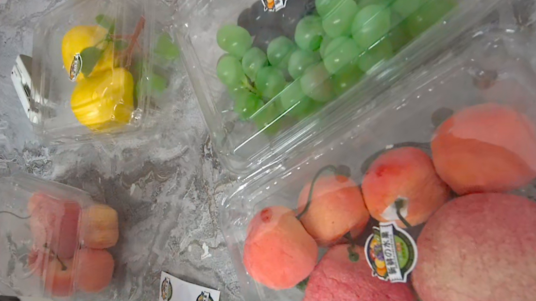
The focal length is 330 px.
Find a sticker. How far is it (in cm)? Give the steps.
Position in the image: (390, 248)
Edges: (377, 276), (403, 230)
Size in pixels = sqrt((403 - 377)**2 + (276 - 230)**2) = 53 px
Actual size ~ 2.2 cm
Depth = focal length * actual size / size in pixels = 330 * 2.2 / 53 = 13.7 cm
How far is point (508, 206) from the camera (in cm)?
13.5
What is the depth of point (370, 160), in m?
0.210
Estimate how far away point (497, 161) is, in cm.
14.3
